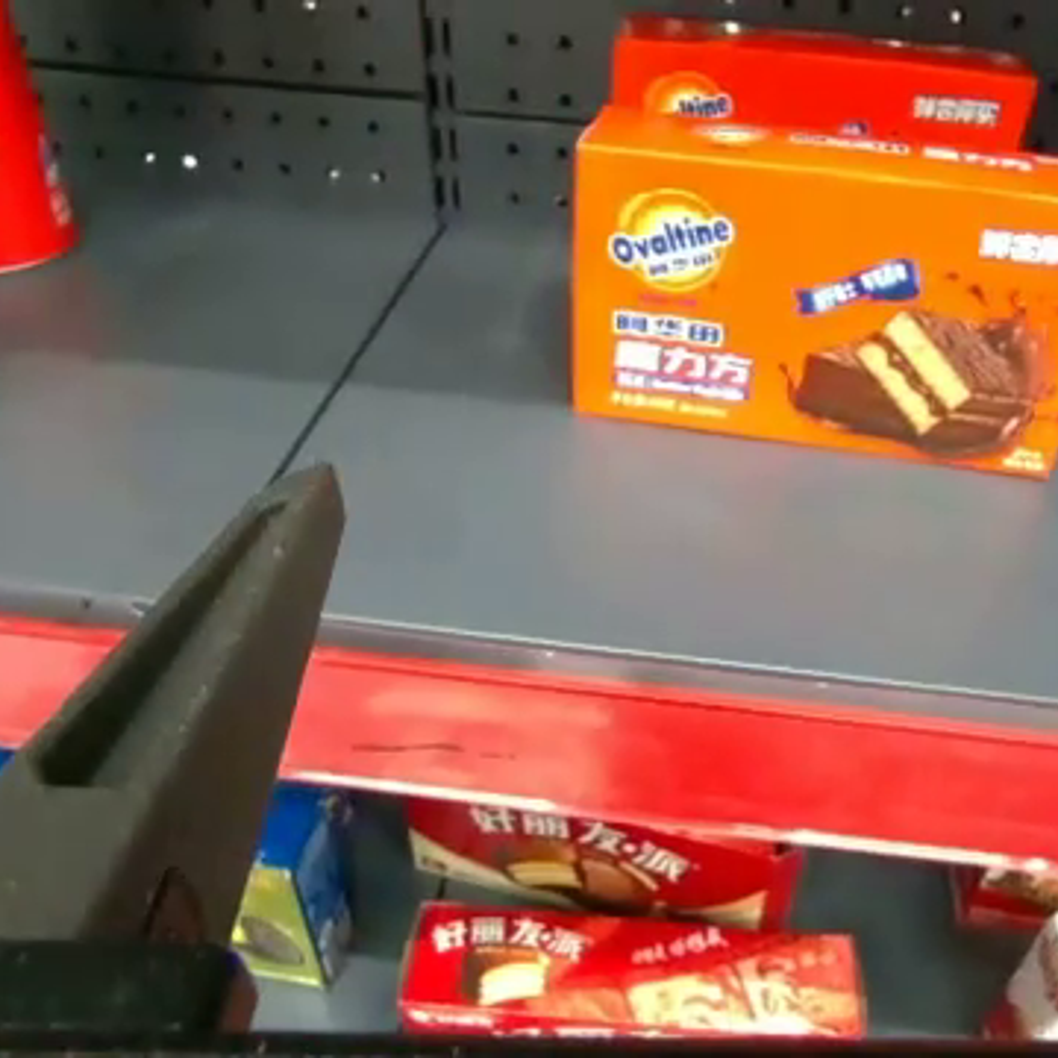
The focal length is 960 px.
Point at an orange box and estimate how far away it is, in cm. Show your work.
Position in the image: (847, 292)
Endpoints: (835, 448), (869, 138)
Size in the image = sqrt((869 - 835)**2 + (448 - 138)**2) = 312 px
Real size ~ 9.4 cm
Depth = focal length * real size / size in the image = 960 * 9.4 / 312 = 28.9 cm
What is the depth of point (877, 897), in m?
0.61
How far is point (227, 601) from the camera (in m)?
0.09
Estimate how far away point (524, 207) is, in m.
0.43
